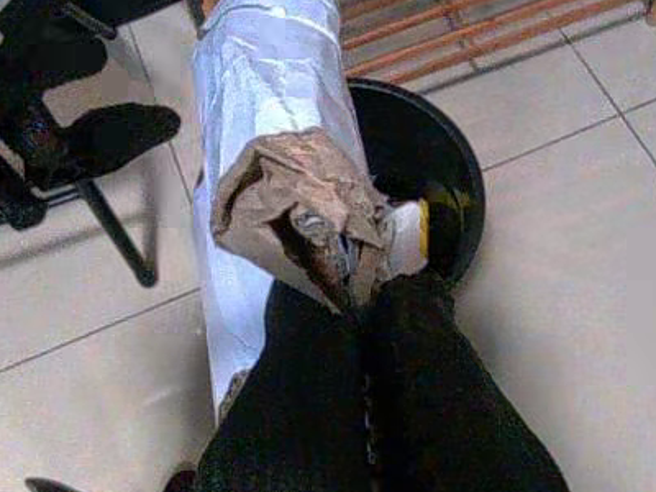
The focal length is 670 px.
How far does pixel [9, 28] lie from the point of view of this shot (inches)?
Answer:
7.3 inches.
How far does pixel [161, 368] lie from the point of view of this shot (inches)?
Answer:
30.1 inches.
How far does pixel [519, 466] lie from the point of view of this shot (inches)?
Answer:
2.4 inches.
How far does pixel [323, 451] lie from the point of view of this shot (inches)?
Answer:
2.4 inches.
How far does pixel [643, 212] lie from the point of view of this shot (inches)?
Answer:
30.2 inches.
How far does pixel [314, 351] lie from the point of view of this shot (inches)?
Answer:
2.7 inches.
